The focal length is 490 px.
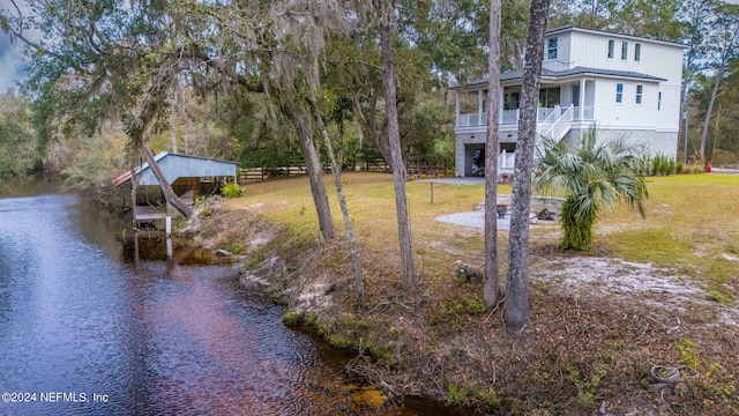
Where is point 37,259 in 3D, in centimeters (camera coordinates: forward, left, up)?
(1688, 1153, -178)

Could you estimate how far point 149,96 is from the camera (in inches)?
389

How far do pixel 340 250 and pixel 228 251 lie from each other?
6.69m

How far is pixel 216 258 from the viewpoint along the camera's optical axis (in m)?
16.9

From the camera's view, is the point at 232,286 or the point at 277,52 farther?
the point at 232,286

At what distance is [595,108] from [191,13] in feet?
66.3

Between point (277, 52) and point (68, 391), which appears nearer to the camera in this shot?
point (68, 391)

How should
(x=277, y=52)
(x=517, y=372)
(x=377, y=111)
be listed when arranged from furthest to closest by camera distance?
(x=377, y=111)
(x=277, y=52)
(x=517, y=372)

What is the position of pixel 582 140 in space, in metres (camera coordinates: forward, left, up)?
(10.24, -4.49, 1.42)

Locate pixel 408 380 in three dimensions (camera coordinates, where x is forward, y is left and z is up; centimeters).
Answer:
(762, -61, -271)

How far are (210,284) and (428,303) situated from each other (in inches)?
289

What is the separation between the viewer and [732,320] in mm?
7027

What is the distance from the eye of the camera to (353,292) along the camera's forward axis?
1006 cm

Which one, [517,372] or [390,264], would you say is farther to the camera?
[390,264]

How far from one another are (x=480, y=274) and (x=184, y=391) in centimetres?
538

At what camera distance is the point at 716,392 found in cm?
586

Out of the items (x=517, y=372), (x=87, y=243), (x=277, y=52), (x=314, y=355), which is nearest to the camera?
(x=517, y=372)

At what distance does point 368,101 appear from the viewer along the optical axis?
77.8 ft

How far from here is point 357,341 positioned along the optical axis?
901 cm

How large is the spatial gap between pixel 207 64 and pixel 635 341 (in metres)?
10.4

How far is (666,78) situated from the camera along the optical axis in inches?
1087

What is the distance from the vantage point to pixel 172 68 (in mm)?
10648

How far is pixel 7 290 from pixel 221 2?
9.81 m
